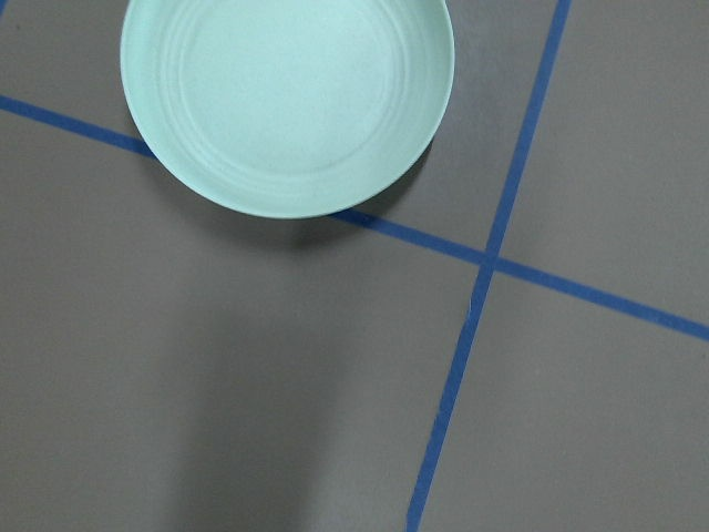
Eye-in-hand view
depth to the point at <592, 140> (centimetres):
37.0
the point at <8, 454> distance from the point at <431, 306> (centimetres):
31.3
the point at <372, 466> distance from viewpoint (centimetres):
35.4
